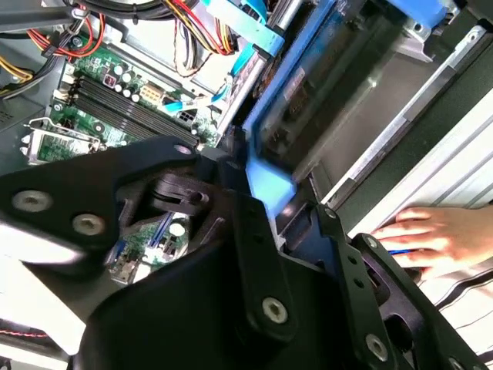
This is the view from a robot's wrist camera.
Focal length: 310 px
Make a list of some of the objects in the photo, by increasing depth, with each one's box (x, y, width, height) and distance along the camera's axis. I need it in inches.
light blue ribbon cable: [202, 0, 82, 56], 5.0 in
red and yellow wire: [163, 0, 69, 56], 8.8 in
red and yellow wire: [215, 18, 19, 36], 9.0 in
light blue ribbon cable: [163, 0, 120, 113], 9.3 in
red and yellow wire: [27, 14, 79, 44], 9.8 in
black cable bundle: [179, 22, 19, 48], 10.6 in
black cable bundle: [0, 20, 83, 80], 11.4 in
black ram slot: [72, 96, 86, 44], 12.1 in
black ram slot: [74, 76, 123, 70], 12.4 in
green motherboard: [37, 47, 179, 209], 12.6 in

